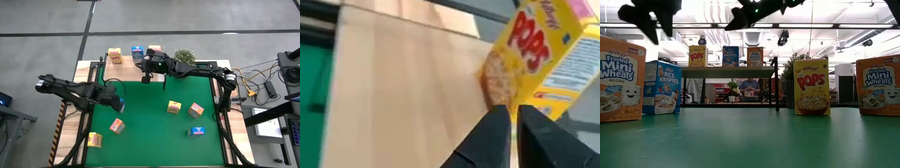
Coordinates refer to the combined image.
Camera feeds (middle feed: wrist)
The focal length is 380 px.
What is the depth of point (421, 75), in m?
0.314
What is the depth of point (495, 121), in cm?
9.2
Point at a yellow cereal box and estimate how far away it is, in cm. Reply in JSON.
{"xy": [555, 44], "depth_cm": 25.6}
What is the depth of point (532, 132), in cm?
8.6
